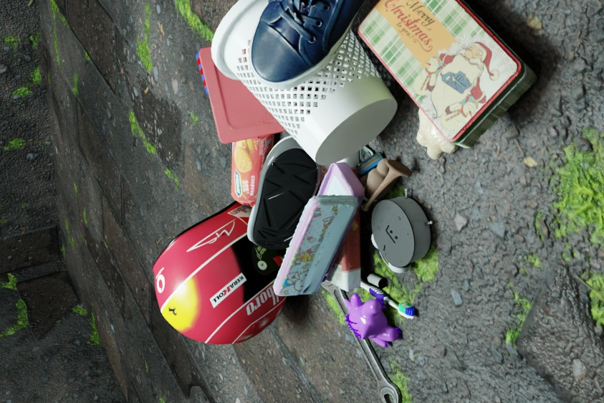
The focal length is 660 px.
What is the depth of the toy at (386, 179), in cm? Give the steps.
Edges: (362, 209), (410, 170)
Actual size ≈ 8.6 cm
Size in pixels = √((410 - 362)² + (209 - 170)²) = 62 px
Distance from the camera = focal length · actual size / size in pixels = 660 · 8.6 / 62 = 91.5 cm
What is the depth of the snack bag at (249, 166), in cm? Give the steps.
Edges: (272, 134), (250, 206)
Actual size ≈ 13.8 cm
Size in pixels = √((272 - 250)² + (206 - 134)²) = 75 px
Distance from the camera = focal length · actual size / size in pixels = 660 · 13.8 / 75 = 121.4 cm
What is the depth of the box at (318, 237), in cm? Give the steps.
Edges: (347, 165), (285, 296)
Actual size ≈ 21.2 cm
Size in pixels = √((347 - 285)² + (296 - 165)²) = 145 px
Distance from the camera = focal length · actual size / size in pixels = 660 · 21.2 / 145 = 96.5 cm
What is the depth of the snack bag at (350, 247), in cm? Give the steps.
Edges: (338, 162), (350, 291)
Actual size ≈ 20.1 cm
Size in pixels = √((350 - 338)² + (291 - 162)²) = 130 px
Distance from the camera = focal length · actual size / size in pixels = 660 · 20.1 / 130 = 102.0 cm
